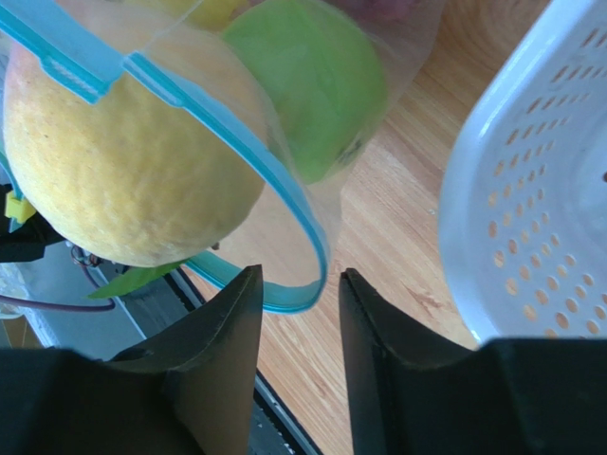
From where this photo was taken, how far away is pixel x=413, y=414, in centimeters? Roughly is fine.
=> Pixel x=413, y=414 sits about 5 centimeters away.
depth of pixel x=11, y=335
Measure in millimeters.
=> It's 1168 millimeters away.
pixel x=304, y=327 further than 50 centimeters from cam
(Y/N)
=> N
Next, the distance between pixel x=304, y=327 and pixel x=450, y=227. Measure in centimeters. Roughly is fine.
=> Just about 22 centimeters.
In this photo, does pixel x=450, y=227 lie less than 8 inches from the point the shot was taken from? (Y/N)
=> Y
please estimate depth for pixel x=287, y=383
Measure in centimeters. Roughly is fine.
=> It's about 38 centimeters away.
